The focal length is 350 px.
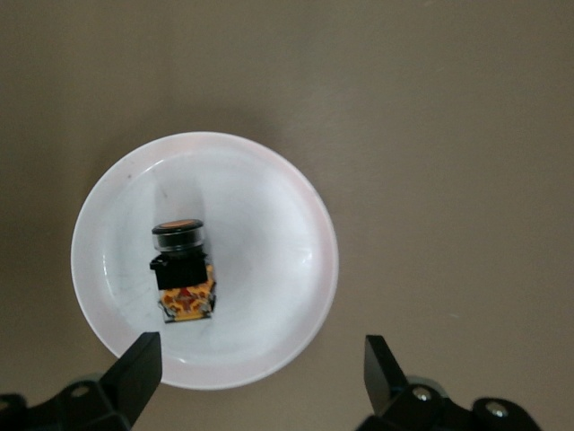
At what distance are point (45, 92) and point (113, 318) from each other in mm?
166

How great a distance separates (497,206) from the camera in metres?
0.271

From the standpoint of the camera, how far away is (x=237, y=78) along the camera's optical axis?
0.247 meters

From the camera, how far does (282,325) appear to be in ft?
0.860

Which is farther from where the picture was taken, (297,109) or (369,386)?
(297,109)

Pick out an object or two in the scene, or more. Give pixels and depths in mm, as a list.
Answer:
- switch [183,267]: 230 mm
- plate [269,224]: 255 mm

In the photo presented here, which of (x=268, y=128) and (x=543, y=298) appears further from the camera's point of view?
(x=543, y=298)

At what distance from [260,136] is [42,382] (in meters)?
0.251

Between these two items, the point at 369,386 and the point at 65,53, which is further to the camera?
the point at 65,53

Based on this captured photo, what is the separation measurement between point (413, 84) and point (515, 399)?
0.898 feet

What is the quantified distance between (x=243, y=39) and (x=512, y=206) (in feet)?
0.790

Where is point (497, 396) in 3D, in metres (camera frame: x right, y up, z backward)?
(0.176, -0.152, -0.291)

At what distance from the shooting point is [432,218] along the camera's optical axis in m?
0.269

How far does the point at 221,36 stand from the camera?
0.243 m

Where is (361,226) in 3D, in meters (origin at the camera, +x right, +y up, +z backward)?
(0.055, -0.007, -0.266)

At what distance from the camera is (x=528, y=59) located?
25.9 cm

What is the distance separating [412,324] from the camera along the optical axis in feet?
0.912

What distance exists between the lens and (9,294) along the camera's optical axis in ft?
0.837
